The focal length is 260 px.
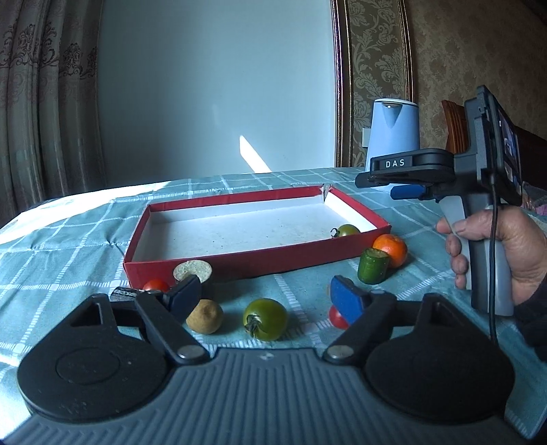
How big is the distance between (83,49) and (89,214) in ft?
3.549

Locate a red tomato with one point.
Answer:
(156, 285)

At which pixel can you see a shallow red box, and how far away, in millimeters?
(239, 264), 242 millimeters

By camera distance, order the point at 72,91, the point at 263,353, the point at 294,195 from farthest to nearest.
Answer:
the point at 72,91 > the point at 294,195 > the point at 263,353

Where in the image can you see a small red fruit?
[337,318]

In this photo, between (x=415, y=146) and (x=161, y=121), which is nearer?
(x=415, y=146)

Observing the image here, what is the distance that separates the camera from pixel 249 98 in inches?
42.24

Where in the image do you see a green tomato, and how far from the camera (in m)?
(266, 318), 0.170 m

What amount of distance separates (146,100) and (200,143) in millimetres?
366

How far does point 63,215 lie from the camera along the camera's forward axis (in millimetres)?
424

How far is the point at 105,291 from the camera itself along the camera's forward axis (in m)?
0.221

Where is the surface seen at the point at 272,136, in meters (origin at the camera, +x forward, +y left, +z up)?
(1.134, -0.028, 0.369)

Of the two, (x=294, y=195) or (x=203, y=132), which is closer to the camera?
(x=294, y=195)

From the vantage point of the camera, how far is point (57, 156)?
0.747 meters

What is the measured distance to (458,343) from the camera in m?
0.051

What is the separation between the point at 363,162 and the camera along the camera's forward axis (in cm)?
109.8

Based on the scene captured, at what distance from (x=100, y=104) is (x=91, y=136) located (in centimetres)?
17.2

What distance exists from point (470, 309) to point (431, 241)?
0.158 metres

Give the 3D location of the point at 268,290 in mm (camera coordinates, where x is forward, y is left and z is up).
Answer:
(238, -2, -70)

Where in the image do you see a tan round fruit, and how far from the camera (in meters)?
(205, 316), 0.176 meters

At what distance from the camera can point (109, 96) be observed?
3.348 ft

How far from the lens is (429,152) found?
0.173 m
